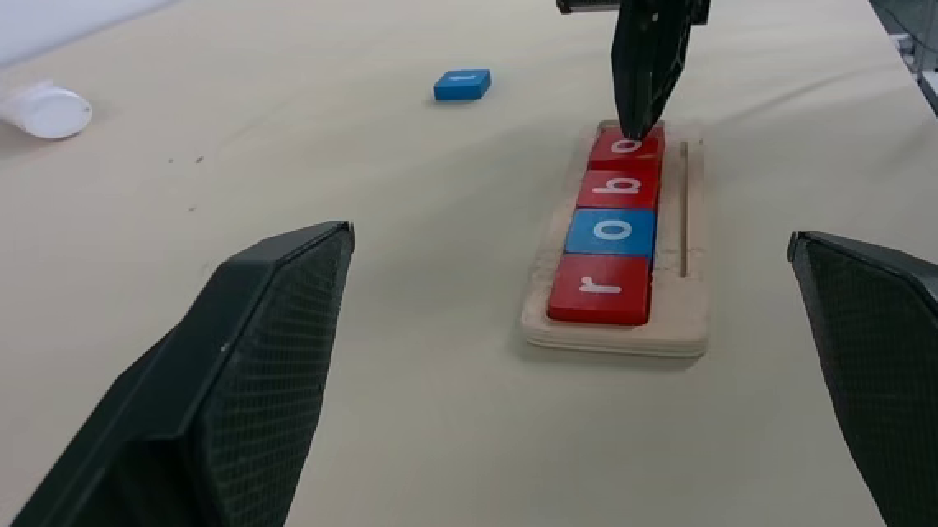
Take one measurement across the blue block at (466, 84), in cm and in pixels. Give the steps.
Physical size ≈ 3.6 cm
Opposite edges: (435, 84), (489, 84)
Size in the image = 489 - 435 = 54 px
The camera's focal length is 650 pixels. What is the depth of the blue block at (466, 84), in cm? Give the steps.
Depth = focal length · physical size / size in the image = 650 · 3.6 / 54 = 43.3 cm
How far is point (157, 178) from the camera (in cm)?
38.9
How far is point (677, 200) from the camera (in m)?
0.285
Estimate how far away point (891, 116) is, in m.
0.345
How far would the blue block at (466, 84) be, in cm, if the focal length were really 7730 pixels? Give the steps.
Depth = focal length · physical size / size in the image = 7730 · 3.6 / 54 = 515.3 cm
